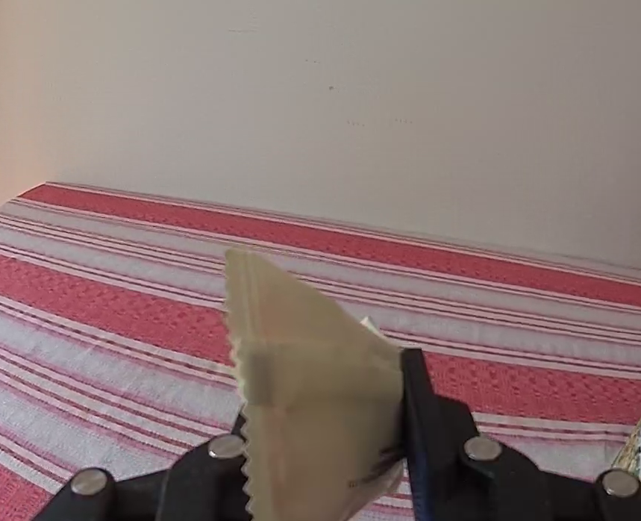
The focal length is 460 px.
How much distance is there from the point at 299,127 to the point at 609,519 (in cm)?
44.0

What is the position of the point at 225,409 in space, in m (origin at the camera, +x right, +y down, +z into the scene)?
(-0.052, 0.081, 0.237)

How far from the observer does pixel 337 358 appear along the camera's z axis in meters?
0.081

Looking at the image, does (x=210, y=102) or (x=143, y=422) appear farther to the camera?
(x=210, y=102)

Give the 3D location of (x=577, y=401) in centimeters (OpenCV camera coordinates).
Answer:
(17.0, 9.7, 26.1)

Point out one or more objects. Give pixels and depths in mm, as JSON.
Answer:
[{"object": "beige sachet", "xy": [305, 401], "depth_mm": 75}]

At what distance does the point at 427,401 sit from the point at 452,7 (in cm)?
40.0

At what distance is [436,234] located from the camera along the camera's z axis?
48.2 centimetres

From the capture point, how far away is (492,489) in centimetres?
6.8

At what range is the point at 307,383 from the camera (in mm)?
75

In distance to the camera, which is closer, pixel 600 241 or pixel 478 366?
pixel 478 366

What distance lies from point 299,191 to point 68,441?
13.79 inches

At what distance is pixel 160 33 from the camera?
0.426 meters

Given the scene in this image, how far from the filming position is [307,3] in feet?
1.286

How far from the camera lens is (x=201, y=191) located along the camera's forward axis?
504 millimetres

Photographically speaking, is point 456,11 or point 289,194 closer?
point 456,11

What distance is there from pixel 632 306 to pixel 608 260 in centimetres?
9.5

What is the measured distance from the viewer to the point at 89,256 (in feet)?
1.202
